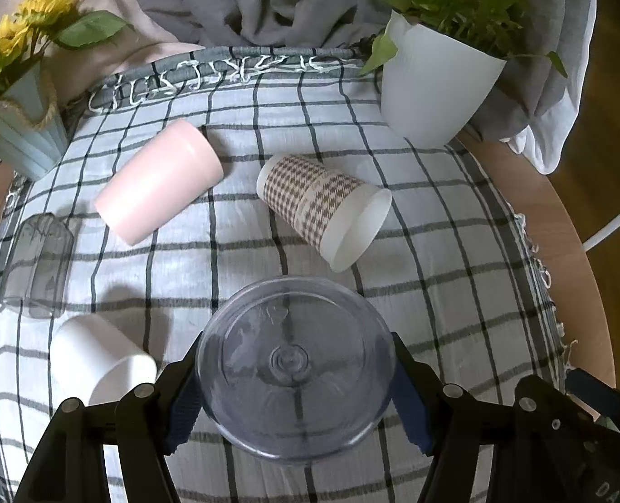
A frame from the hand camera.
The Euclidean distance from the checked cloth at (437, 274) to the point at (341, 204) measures 12.3 cm.
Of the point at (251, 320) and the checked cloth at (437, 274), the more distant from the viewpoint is the checked cloth at (437, 274).
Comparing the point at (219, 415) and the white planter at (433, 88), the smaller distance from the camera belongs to the point at (219, 415).
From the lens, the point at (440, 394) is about 6.9 cm away.
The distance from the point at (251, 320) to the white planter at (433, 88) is 29.5 cm.
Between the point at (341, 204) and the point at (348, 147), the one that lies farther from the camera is the point at (348, 147).
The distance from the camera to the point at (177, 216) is 24.3 cm.
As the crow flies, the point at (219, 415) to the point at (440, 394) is 7.1 cm.
